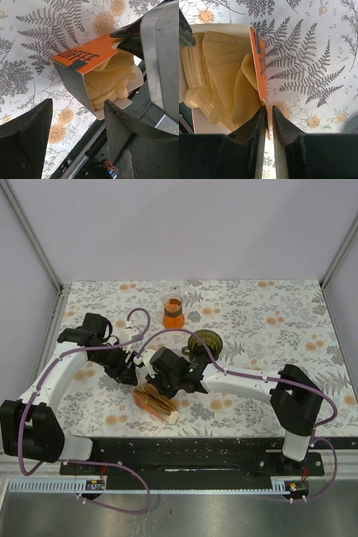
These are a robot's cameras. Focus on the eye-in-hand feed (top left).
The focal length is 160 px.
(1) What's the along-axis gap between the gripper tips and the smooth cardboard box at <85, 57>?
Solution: 2.6 inches from the fingertips.
